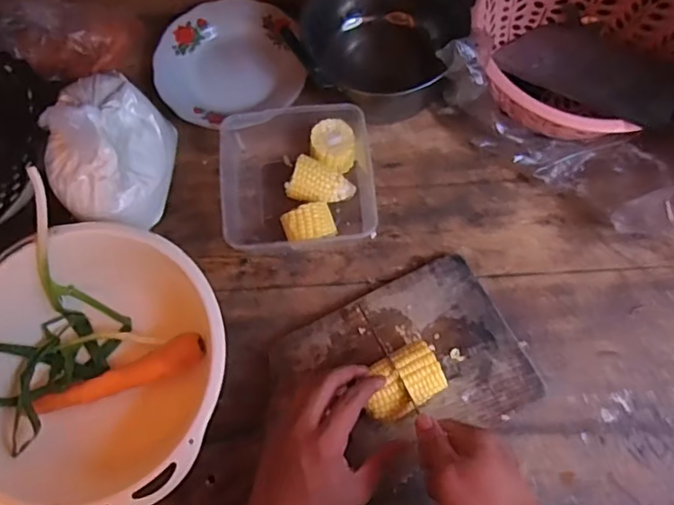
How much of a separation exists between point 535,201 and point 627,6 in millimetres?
252

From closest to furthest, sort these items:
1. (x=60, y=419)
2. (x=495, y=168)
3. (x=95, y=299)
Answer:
(x=60, y=419)
(x=95, y=299)
(x=495, y=168)

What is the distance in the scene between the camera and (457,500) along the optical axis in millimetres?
416

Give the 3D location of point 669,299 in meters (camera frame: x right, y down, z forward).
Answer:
(0.334, 0.047, 0.597)

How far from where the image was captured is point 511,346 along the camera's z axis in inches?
22.53

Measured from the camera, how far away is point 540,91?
626 mm

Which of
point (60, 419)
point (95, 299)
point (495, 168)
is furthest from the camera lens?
point (495, 168)

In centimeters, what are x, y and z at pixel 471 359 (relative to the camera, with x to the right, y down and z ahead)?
(13.1, 10.4, 57.1)

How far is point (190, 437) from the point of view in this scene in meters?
0.463

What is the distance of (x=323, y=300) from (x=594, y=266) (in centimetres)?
28.5

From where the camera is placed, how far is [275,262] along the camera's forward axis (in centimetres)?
61.6

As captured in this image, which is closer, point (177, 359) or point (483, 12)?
point (177, 359)

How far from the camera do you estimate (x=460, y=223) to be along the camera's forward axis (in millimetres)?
628

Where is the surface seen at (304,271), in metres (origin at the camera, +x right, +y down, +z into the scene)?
(-0.035, 0.020, 0.613)

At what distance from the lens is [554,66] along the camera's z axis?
644 mm

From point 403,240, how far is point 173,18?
1.295 feet

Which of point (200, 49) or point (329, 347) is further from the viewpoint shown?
point (200, 49)

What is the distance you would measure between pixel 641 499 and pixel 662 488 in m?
0.023

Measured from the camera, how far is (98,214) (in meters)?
0.534

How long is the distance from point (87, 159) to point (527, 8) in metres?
0.529

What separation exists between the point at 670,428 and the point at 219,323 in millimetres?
433

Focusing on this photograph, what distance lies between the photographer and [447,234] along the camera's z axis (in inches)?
24.57
